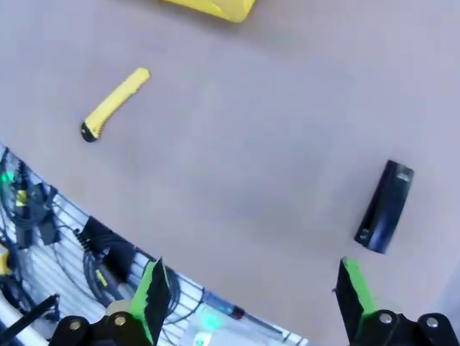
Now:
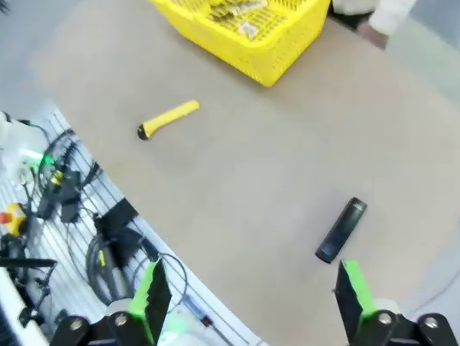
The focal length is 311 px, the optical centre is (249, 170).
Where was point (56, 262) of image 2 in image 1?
[58, 295]
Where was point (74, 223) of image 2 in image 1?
[59, 242]
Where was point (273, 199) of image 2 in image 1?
[286, 183]
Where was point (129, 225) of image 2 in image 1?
hidden
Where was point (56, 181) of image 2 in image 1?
[22, 204]
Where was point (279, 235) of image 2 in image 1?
[304, 227]
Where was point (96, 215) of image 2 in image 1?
[76, 231]
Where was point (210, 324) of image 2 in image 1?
[243, 314]
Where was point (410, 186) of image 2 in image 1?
[456, 128]
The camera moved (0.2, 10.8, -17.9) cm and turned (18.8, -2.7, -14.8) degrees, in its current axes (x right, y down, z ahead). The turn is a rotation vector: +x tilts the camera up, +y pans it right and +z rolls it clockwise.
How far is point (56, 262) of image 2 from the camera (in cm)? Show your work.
Match in image 1: (58, 295)
Lens distortion: too large to triangulate
Estimated depth ~ 68.2 cm
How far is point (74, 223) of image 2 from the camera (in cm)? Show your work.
Match in image 1: (59, 242)
Lens distortion: too large to triangulate
Estimated depth ~ 78.3 cm
